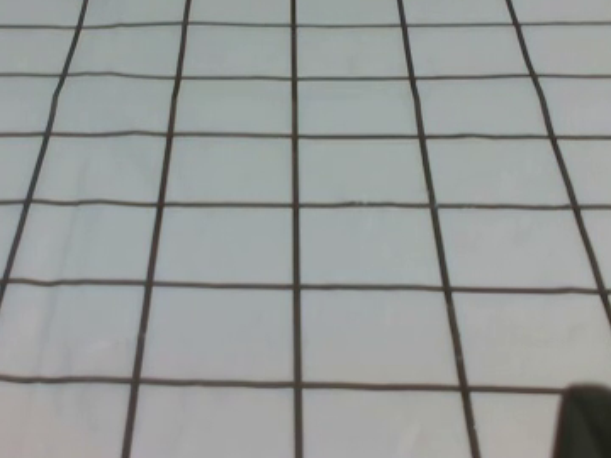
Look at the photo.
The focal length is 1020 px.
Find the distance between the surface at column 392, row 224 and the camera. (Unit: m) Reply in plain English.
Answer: The distance between the lens and the surface at column 392, row 224 is 0.40 metres.
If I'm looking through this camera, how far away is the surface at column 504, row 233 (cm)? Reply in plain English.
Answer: Along the camera's viewing axis, the surface at column 504, row 233 is 40 centimetres out.
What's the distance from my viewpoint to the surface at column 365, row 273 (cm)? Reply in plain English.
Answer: The z-distance from the camera to the surface at column 365, row 273 is 38 centimetres.
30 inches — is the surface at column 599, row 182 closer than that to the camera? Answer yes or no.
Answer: Yes.
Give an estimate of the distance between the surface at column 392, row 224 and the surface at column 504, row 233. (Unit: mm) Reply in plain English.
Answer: Measured point to point, the surface at column 392, row 224 and the surface at column 504, row 233 are 42 millimetres apart.
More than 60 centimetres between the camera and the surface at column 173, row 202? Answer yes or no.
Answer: No.
